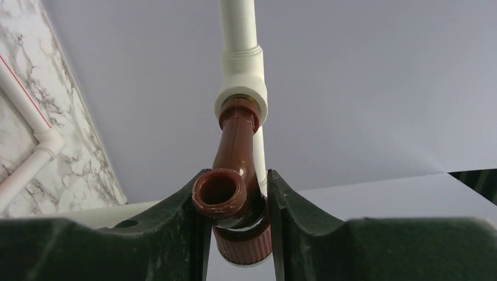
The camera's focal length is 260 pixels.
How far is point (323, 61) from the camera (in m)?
0.576
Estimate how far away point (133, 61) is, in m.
0.560
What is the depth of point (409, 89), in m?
0.614
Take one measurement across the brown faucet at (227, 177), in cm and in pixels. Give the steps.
True size ≈ 9.4 cm
Edge pixels: (221, 107), (235, 264)
Size in the image = √((235 − 221)² + (264 − 107)²) = 158 px
